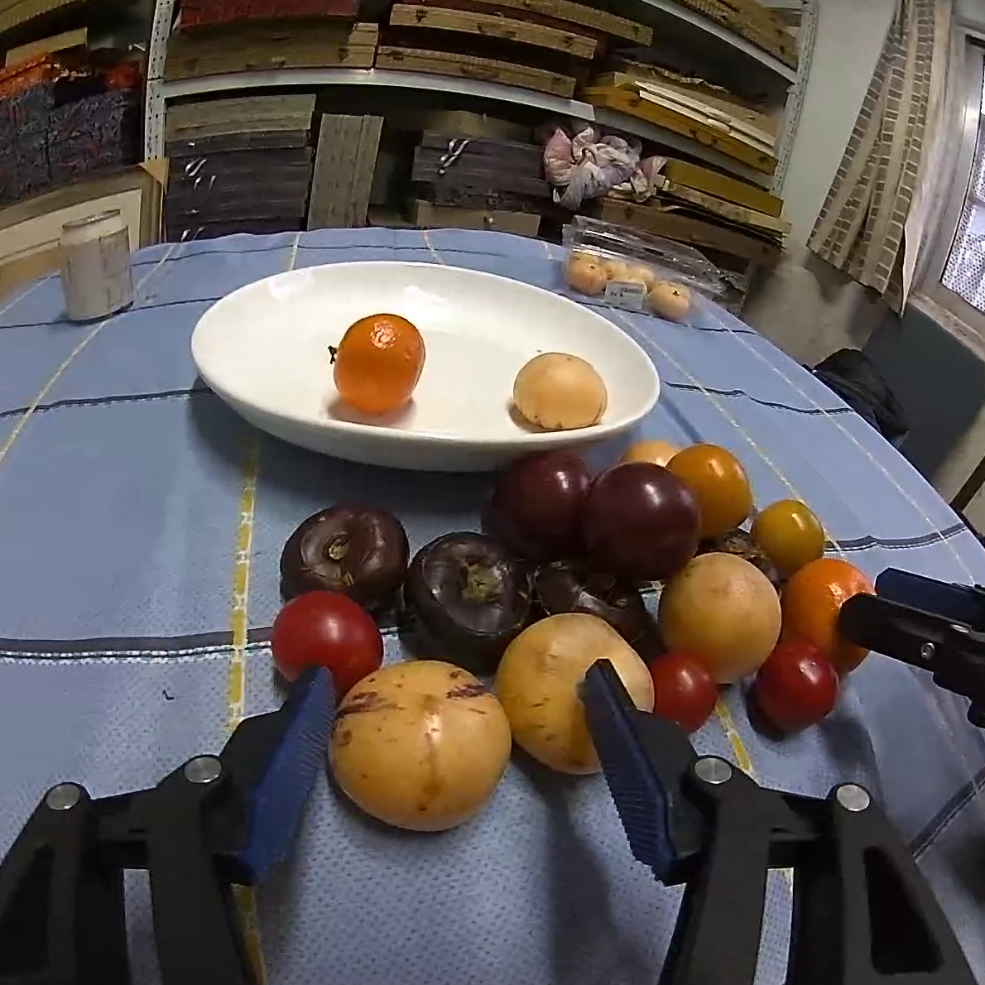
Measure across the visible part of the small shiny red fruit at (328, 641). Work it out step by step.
Real size: about 3.0 cm
Edge pixels: (273, 623), (382, 659)
Size in the image = sqrt((382 - 273)^2 + (659 - 623)^2) = 115 px
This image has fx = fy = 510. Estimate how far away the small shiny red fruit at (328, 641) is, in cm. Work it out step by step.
Distance = focal length * real size / size in the image = 510 * 3.0 / 115 = 13.3 cm
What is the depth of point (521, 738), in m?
0.128
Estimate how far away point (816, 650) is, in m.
0.147
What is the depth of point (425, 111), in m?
0.998
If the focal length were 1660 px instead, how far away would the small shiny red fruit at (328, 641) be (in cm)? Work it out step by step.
Distance = focal length * real size / size in the image = 1660 * 3.0 / 115 = 43.3 cm
